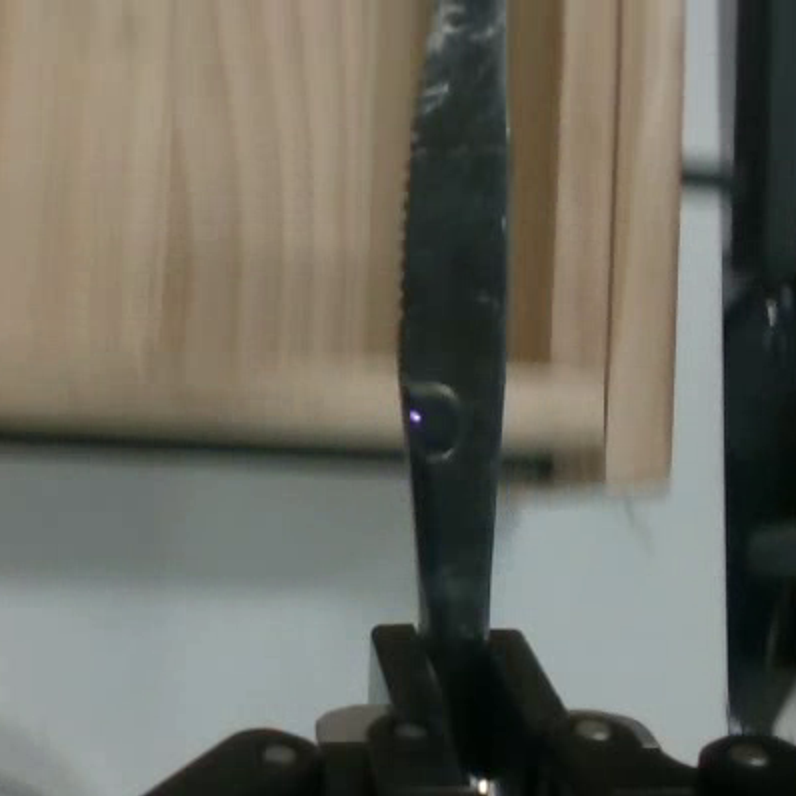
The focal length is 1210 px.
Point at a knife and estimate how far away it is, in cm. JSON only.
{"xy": [457, 363], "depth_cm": 16.5}
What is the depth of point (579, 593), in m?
0.408
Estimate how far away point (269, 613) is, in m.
0.404
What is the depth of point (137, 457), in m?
0.404
